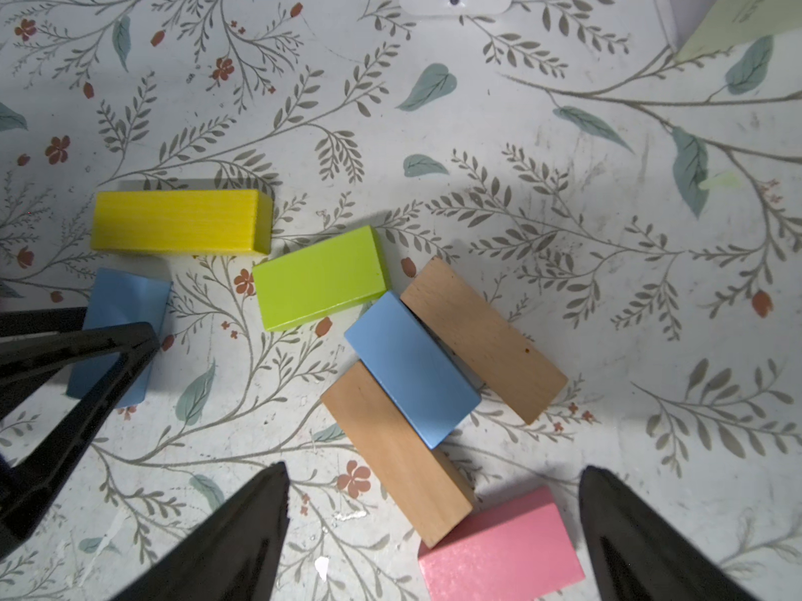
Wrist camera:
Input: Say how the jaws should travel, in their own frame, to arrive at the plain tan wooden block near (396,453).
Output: Left: 19 mm / down: 34 mm / forward: 39 mm
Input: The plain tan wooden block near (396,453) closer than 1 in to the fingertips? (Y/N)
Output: N
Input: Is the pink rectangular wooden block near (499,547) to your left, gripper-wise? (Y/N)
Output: N
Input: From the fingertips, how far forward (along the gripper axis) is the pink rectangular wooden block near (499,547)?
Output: About 17 mm
